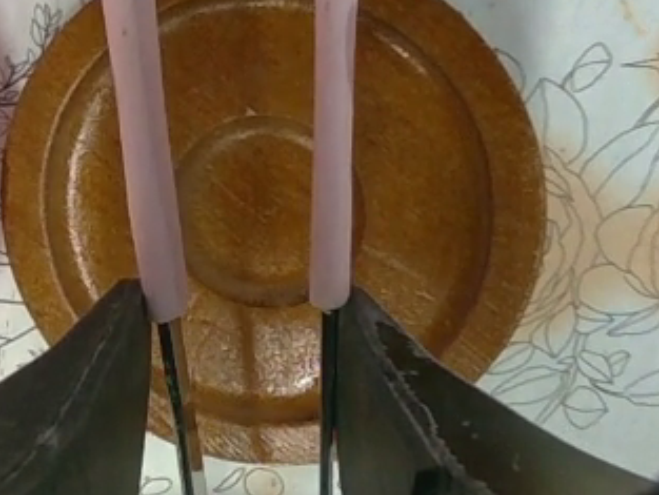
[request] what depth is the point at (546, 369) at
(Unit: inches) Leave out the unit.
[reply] 8.0
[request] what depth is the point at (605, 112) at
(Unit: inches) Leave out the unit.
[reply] 7.3
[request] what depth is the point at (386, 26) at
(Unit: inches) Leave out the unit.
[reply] 6.7
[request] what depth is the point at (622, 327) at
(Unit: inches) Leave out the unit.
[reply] 7.8
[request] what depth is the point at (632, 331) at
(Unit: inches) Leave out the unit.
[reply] 7.8
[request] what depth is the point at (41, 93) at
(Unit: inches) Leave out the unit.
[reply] 6.9
